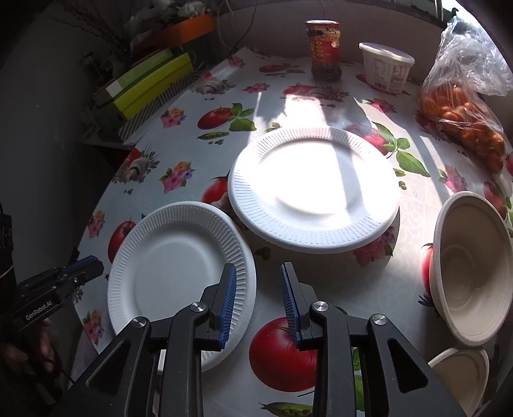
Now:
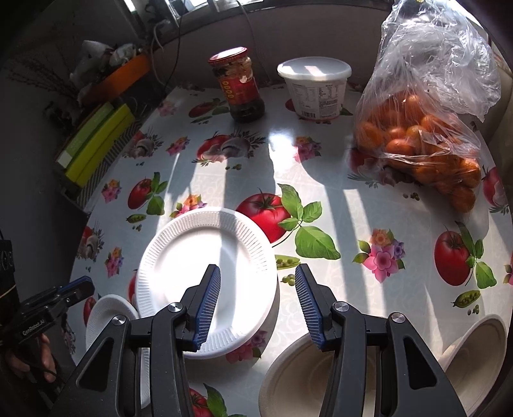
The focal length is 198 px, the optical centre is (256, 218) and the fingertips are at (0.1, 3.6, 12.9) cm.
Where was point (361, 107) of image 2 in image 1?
[427, 83]
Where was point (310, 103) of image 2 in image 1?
[384, 76]
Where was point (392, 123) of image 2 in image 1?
[446, 100]
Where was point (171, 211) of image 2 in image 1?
[265, 128]
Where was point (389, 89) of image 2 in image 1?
[445, 75]
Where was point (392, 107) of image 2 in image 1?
[447, 89]
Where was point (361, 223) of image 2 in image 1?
[437, 158]
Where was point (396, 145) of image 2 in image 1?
[450, 115]
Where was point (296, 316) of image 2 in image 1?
[413, 214]
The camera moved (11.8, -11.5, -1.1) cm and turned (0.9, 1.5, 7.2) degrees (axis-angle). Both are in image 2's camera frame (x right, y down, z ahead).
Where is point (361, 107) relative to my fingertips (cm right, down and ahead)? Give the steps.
Same point in image 1: (427, 83)
Lens distortion: too large to triangulate
Depth ≈ 19.5 cm
Right of the camera ≈ 13.4 cm
Down from the camera ≈ -14.0 cm
From the fingertips = (right, down, depth) - fingertips = (13.4, -14.0, 19.5) - (0.1, 3.6, 12.9) = (13.3, -17.6, 6.6) cm
If I closed now, would that point be between the fingertips? no
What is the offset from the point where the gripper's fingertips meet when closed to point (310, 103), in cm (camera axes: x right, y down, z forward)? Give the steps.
Same point in image 1: (384, 76)
Lens distortion: too large to triangulate
Depth ≈ 26.1 cm
Right of the camera ≈ 8.4 cm
Down from the camera ≈ -17.8 cm
From the fingertips = (right, down, depth) - fingertips = (8.4, -17.8, 26.1) - (0.1, 3.6, 12.9) = (8.3, -21.4, 13.2) cm
If I closed now, would that point be between the fingertips? no
